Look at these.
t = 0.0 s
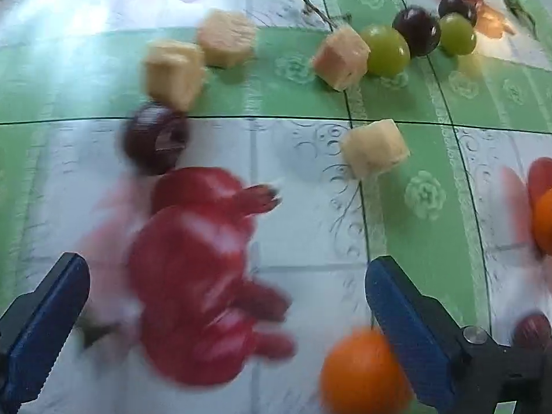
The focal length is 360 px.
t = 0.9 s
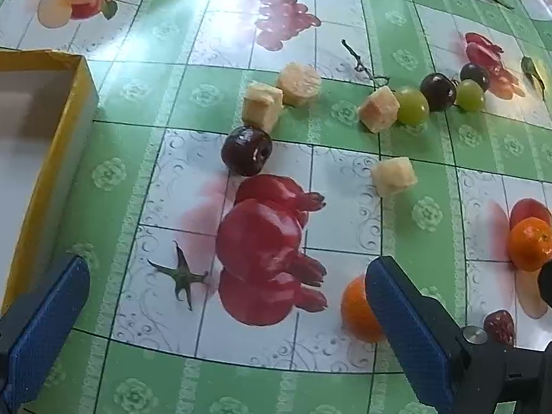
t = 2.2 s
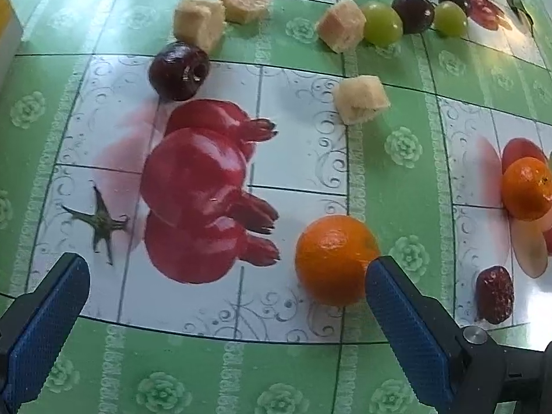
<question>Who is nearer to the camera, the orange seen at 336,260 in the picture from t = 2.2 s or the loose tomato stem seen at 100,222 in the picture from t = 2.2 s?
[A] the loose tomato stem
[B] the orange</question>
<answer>[B]</answer>
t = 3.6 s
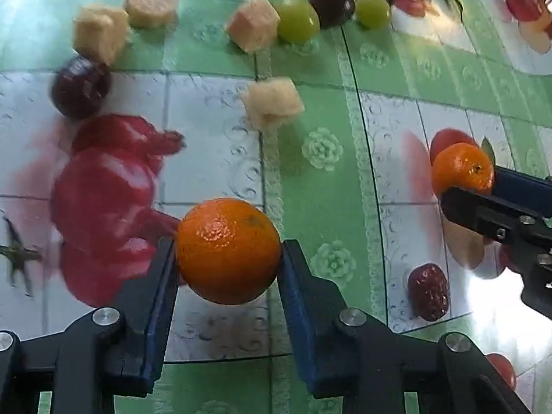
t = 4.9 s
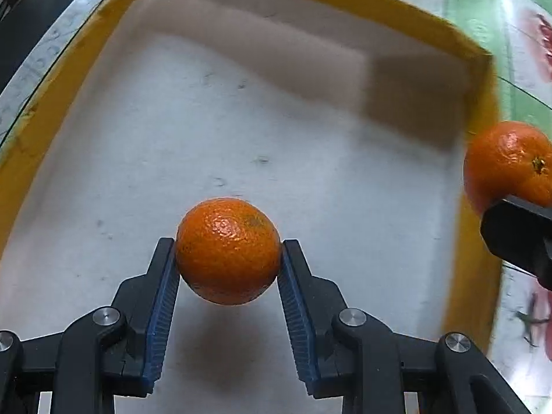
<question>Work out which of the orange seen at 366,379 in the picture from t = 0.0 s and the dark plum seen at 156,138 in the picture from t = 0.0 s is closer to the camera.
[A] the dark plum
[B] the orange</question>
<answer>[B]</answer>
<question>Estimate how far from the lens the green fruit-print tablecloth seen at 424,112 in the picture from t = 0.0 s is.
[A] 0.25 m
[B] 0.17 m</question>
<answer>[B]</answer>
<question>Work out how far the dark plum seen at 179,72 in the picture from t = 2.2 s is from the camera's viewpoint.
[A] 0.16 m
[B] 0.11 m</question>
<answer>[A]</answer>
